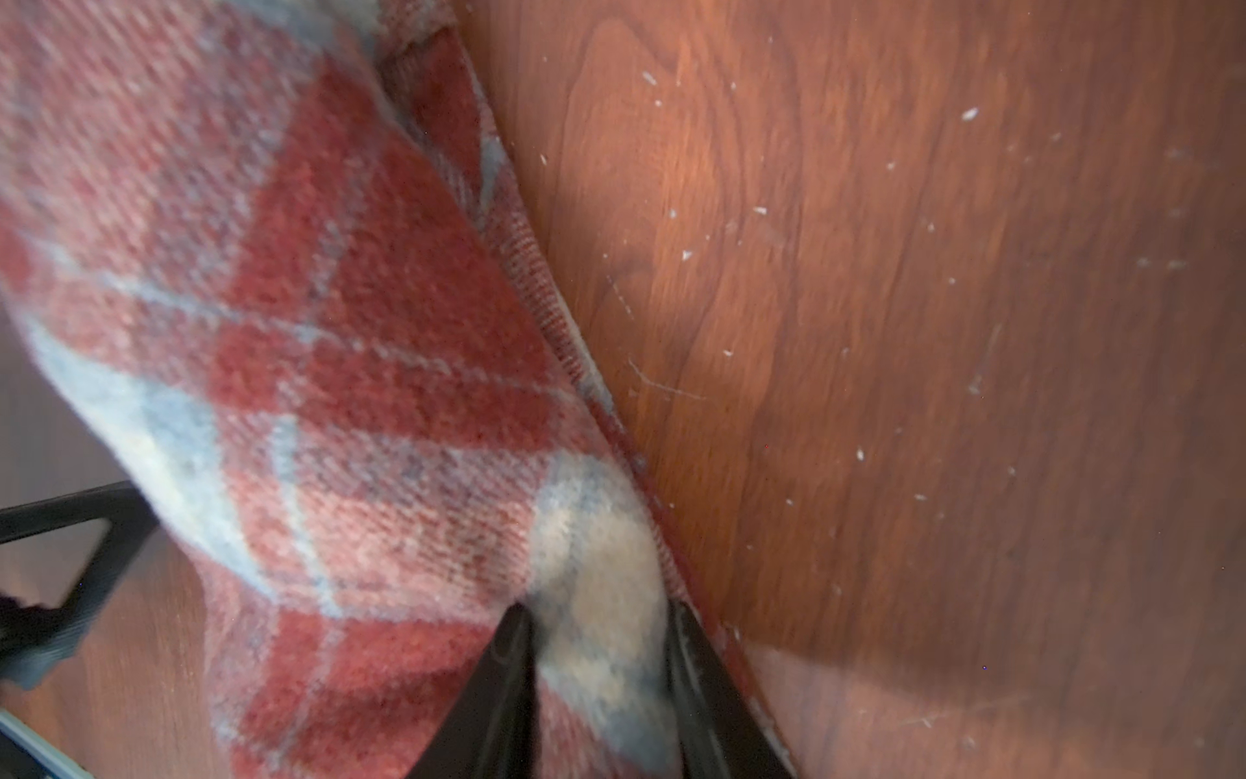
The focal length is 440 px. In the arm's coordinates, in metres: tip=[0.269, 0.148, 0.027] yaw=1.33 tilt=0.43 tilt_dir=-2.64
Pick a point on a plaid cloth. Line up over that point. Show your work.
Plaid cloth: at (287, 306)
Spot straight below the gripper: (608, 634)
Error right in the image ≈ -0.042 m
Error up in the image ≈ 0.066 m
Image right, in the arm's axes = (cos(yaw), sin(yaw)) = (cos(1.33), sin(1.33)) = (0.238, 0.971)
Image up, in the arm's axes = (-sin(yaw), cos(yaw)) = (-0.971, 0.238)
Move = error right * image right + error up * image up = -0.042 * (0.238, 0.971) + 0.066 * (-0.971, 0.238) = (-0.074, -0.025) m
New position = tip + move = (0.269, 0.148) + (-0.074, -0.025) = (0.195, 0.123) m
Length of the move = sqrt((-0.074)^2 + (-0.025)^2) = 0.078 m
Lined up to begin with (within 0.02 m)? 0.078 >= 0.02, so no
